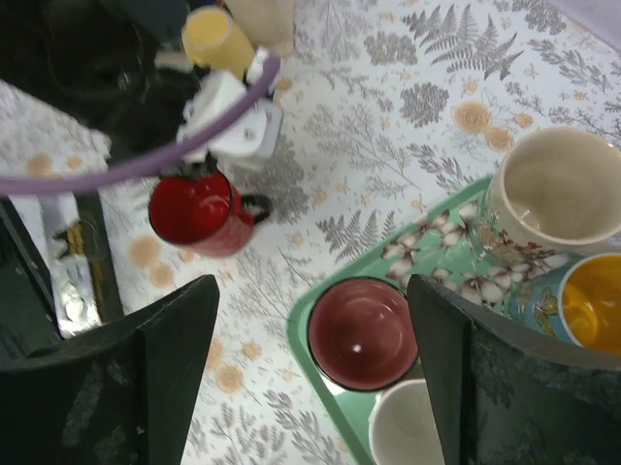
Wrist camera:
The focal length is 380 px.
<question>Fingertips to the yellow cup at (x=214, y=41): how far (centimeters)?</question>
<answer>35.6</answer>
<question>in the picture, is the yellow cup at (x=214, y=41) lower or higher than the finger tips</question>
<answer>higher</answer>
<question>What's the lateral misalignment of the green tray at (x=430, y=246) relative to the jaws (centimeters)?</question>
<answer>right 12.9</answer>
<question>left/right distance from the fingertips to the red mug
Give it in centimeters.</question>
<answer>left 12.7</answer>
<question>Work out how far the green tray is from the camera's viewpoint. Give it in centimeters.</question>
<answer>41.4</answer>
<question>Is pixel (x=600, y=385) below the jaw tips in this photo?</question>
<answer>yes</answer>
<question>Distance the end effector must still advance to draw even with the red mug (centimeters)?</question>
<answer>22.5</answer>
